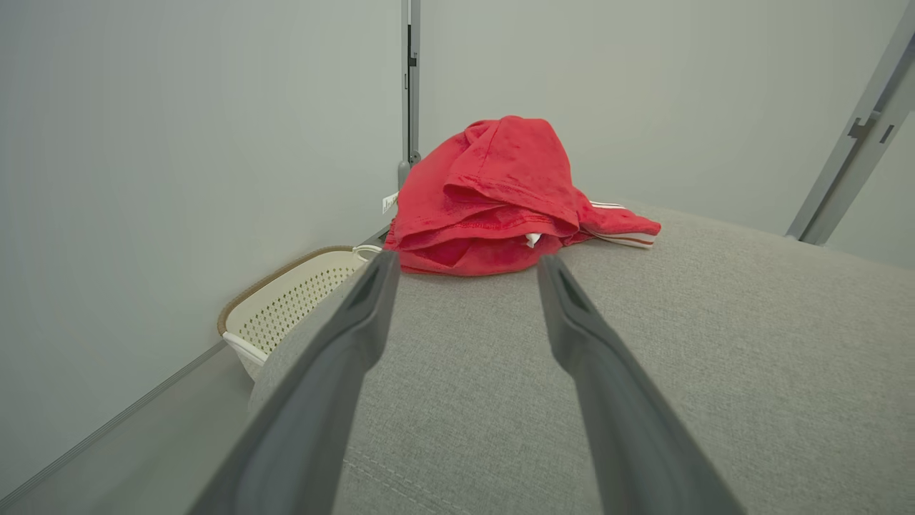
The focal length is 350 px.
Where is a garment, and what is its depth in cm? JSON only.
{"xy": [493, 200], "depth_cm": 30.8}
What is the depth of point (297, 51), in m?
0.578
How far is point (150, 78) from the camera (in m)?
0.404
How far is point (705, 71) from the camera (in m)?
0.699
